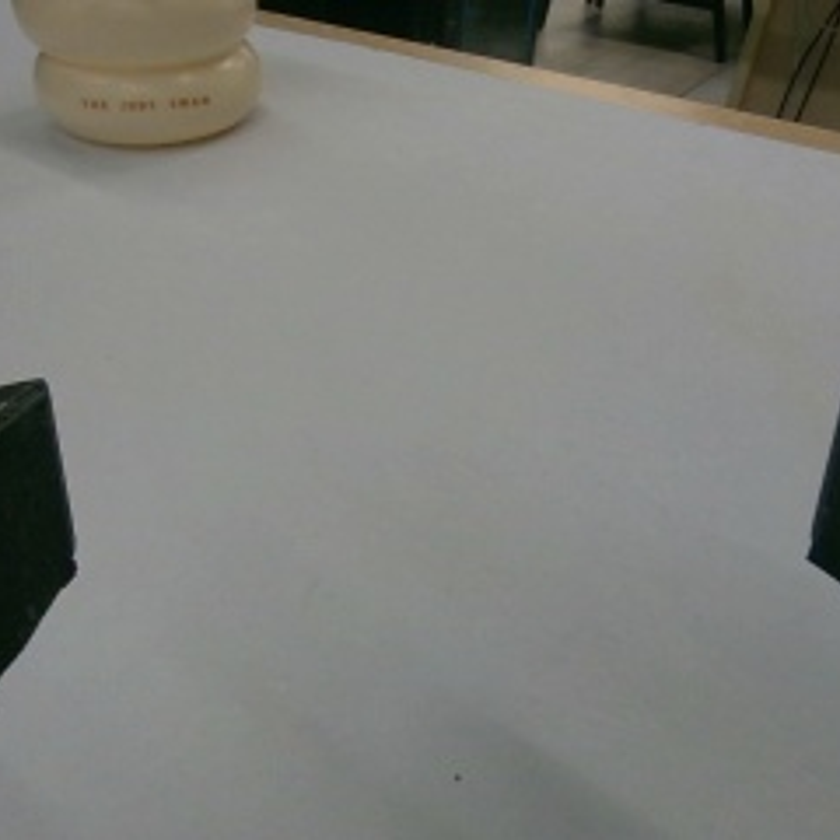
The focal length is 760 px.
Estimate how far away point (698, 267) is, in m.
0.26
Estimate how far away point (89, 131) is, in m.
0.33
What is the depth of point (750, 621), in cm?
15.3
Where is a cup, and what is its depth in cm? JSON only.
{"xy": [145, 71], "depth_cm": 31.7}
